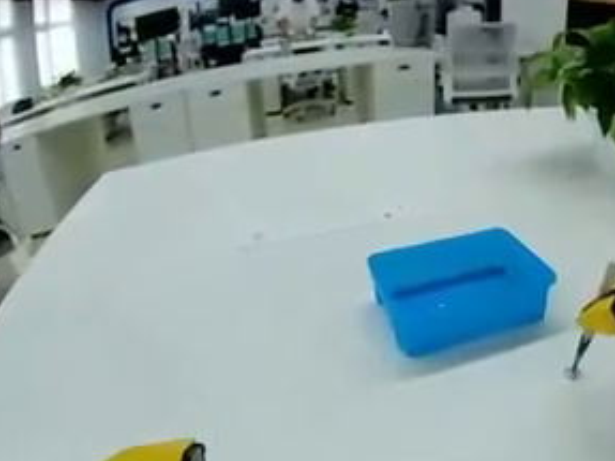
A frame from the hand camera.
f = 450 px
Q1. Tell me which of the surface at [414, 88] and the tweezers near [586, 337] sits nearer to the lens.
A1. The tweezers near [586, 337]

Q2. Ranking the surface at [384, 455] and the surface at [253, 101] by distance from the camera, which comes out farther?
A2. The surface at [253, 101]

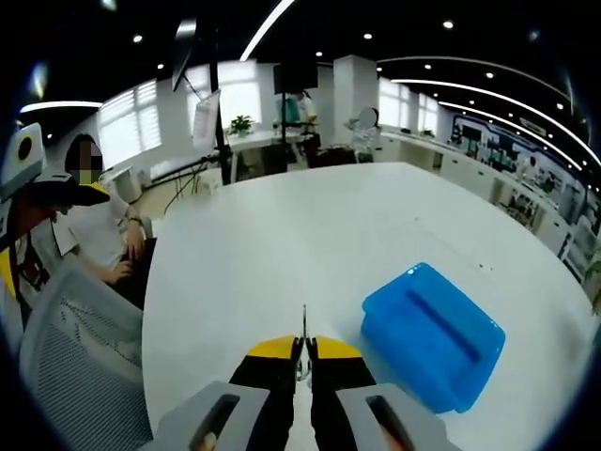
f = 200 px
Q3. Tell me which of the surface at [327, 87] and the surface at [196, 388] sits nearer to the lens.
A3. The surface at [196, 388]

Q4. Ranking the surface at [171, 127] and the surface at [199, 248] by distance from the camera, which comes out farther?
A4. The surface at [171, 127]

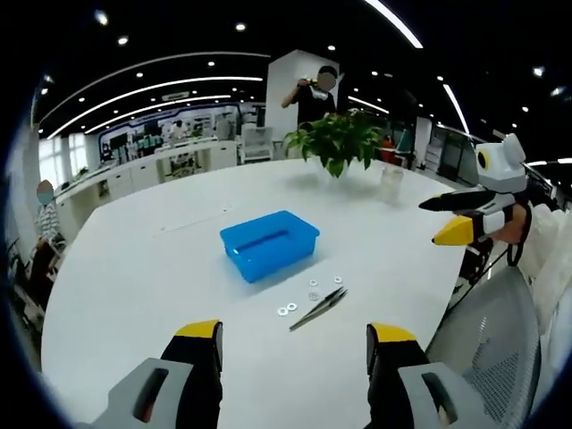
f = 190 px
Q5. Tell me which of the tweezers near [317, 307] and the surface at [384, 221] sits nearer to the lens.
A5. The tweezers near [317, 307]

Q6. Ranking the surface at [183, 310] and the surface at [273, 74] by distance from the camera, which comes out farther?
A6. The surface at [273, 74]

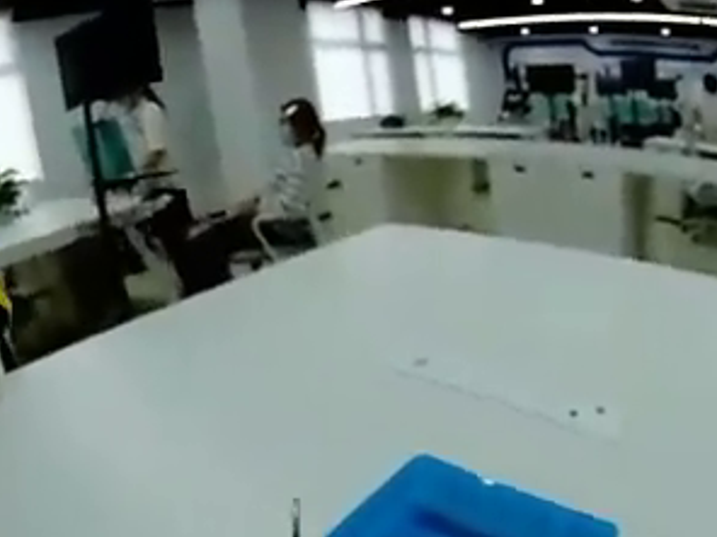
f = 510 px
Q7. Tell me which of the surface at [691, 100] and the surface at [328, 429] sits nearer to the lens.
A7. The surface at [328, 429]

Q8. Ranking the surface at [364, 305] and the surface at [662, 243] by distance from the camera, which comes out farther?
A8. The surface at [662, 243]

